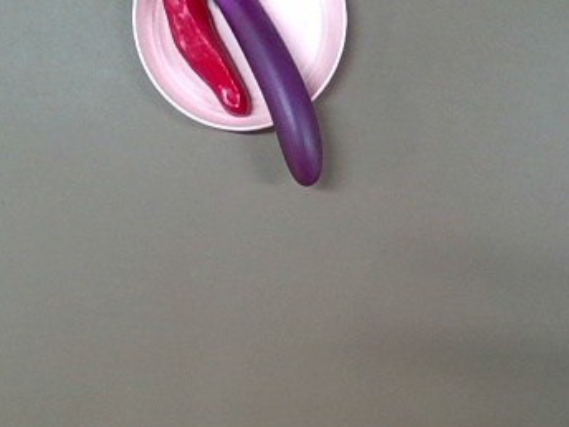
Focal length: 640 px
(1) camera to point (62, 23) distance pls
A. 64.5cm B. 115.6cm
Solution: A.
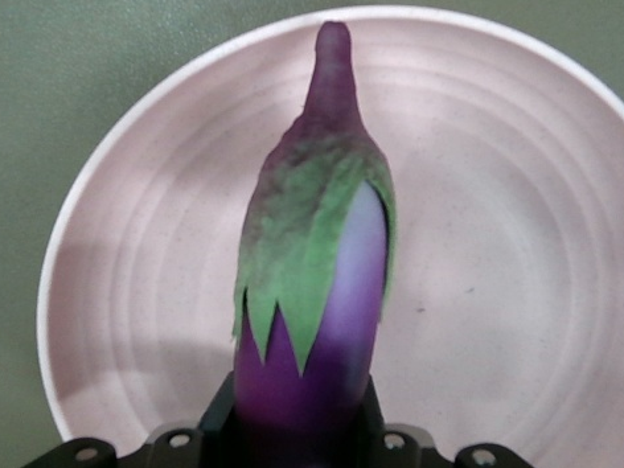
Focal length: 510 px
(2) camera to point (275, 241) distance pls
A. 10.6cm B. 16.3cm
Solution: A.
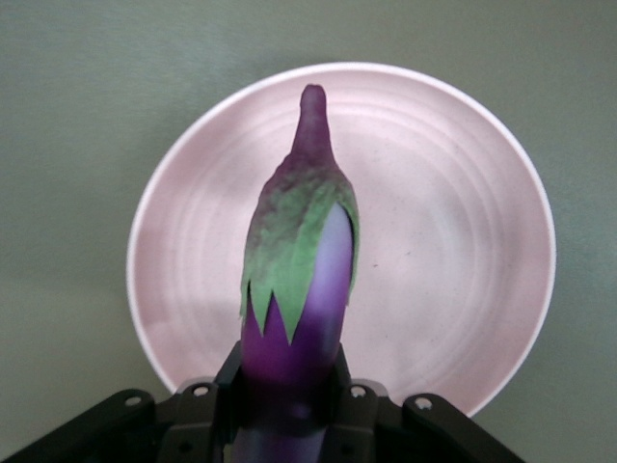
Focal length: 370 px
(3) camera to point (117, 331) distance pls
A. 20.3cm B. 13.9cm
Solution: A.
